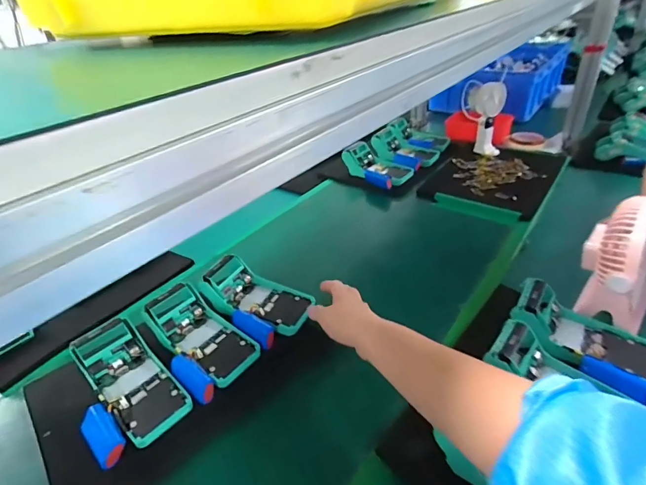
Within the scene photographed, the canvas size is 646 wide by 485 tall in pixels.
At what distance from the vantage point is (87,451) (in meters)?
0.43

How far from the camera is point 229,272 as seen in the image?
612 mm

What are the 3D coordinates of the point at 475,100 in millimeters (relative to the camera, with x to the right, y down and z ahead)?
(398, -372, 1014)

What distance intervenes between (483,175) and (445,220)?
19.5 cm

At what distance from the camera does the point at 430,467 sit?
1.292ft

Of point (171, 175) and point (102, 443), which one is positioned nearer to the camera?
point (171, 175)

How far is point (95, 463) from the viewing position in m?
0.41

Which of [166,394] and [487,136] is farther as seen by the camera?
[487,136]

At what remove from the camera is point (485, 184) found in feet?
2.91

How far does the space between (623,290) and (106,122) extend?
23.66 inches

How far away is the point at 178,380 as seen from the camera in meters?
0.49

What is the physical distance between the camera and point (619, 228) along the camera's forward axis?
508mm

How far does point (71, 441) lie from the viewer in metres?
0.44

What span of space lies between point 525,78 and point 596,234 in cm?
81.6

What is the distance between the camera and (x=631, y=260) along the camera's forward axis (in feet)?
1.58

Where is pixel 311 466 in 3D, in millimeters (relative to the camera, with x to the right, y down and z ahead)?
(-13, 255, 441)

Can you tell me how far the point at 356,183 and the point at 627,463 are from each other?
0.81m

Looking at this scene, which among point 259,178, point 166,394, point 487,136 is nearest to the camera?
point 259,178

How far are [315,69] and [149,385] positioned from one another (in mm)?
449

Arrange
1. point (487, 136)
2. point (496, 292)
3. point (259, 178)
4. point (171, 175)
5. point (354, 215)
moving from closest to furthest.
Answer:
1. point (171, 175)
2. point (259, 178)
3. point (496, 292)
4. point (354, 215)
5. point (487, 136)

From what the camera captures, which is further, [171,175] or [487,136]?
[487,136]

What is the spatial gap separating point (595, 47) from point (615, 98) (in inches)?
23.73

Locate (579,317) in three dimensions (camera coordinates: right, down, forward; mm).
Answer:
(353, 104, 535)
